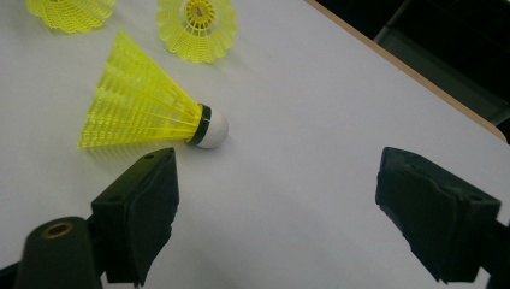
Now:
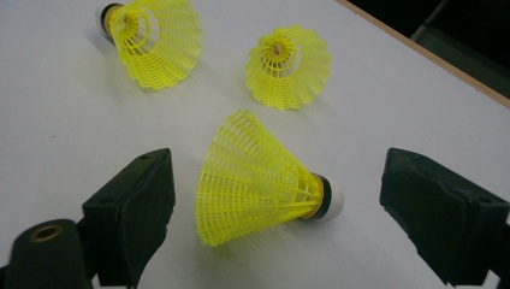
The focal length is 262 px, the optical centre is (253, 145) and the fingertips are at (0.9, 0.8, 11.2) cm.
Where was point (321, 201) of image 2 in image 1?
[199, 123]
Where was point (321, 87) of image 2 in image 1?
[231, 41]
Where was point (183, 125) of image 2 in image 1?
[89, 64]
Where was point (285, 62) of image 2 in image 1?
[208, 23]
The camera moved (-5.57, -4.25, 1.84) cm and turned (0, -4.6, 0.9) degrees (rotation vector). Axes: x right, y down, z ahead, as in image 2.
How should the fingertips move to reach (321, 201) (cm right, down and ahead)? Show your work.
Same point in image 1: (199, 123)
Lens distortion: small
With the camera's turn undone = (199, 123) rotated by (0, 4.6, -0.9) degrees = (220, 124)
Parallax in x = 220 - 321 = -101 px
Pixels from centre = 220 - 253 = -33 px
Depth = (focal length * move right - pixels from centre * move ahead) / parallax = (262 * (-5.57) - (-33) * 1.84) / (-101) = (-1459.34 - (-60.72)) / (-101) = -1398.62 / (-101) = 13.8 cm
Right of the camera = (x - centre x) * depth / focal length = (321 - 253) * 13.8 / 262 = 3.6 cm
Down from the camera = (y - centre y) * depth / focal length = (201 - 145) * 13.8 / 262 = 2.9 cm
From the fingertips = (right, down, depth) - fingertips = (3.6, 2.9, 13.8) - (0.9, 0.8, 11.2) = (2.7, 2.1, 2.6) cm
Between the fingers? no
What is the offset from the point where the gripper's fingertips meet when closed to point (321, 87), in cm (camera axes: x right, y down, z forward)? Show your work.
Same point in image 1: (231, 41)
Lens distortion: small
With the camera's turn undone = (231, 41) rotated by (0, 4.6, -0.9) degrees = (250, 42)
Parallax in x = 250 - 321 = -71 px
Pixels from centre = 250 - 253 = -3 px
Depth = (focal length * move right - pixels from centre * move ahead) / parallax = (262 * (-5.57) - (-3) * 1.84) / (-71) = (-1459.34 - (-5.52)) / (-71) = -1453.82 / (-71) = 20.5 cm
Right of the camera = (x - centre x) * depth / focal length = (321 - 253) * 20.5 / 262 = 5.3 cm
Down from the camera = (y - centre y) * depth / focal length = (87 - 145) * 20.5 / 262 = -4.5 cm
From the fingertips = (right, down, depth) - fingertips = (5.3, -4.5, 20.5) - (0.9, 0.8, 11.2) = (4.4, -5.3, 9.3) cm
Between the fingers? no
